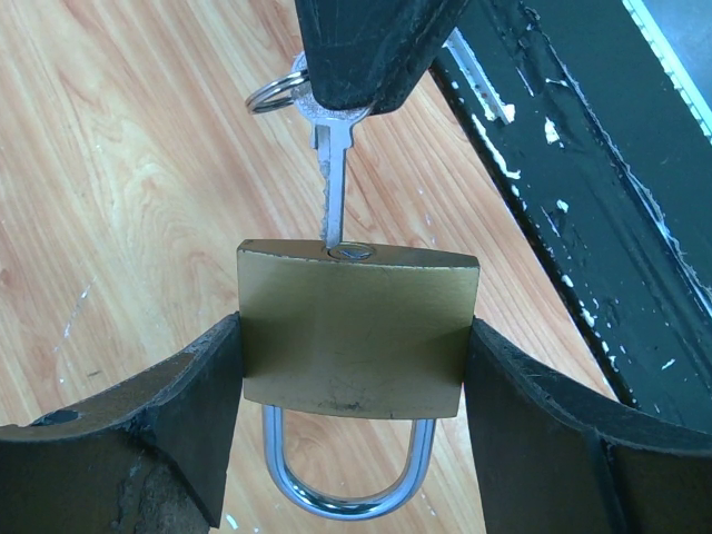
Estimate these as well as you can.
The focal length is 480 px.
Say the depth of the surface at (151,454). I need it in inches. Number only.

3.0

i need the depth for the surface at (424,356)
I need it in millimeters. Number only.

133

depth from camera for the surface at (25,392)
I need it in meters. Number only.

0.251

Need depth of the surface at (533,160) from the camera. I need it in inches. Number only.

10.8

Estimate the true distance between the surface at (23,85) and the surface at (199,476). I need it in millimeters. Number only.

275

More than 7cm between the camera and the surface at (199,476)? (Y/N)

Y.

